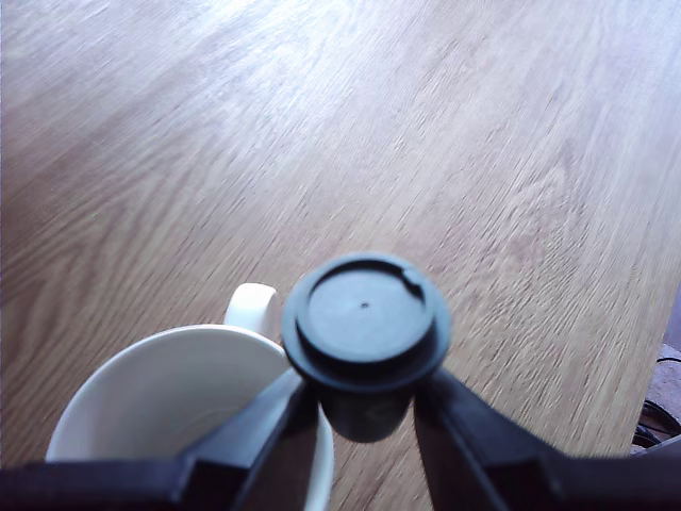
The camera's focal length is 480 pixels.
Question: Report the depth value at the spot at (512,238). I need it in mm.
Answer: 285mm

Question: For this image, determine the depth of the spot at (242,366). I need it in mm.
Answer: 174mm

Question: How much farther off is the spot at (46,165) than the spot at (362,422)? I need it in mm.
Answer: 187mm

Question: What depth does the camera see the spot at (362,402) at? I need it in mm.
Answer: 88mm

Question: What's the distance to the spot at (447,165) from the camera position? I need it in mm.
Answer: 311mm

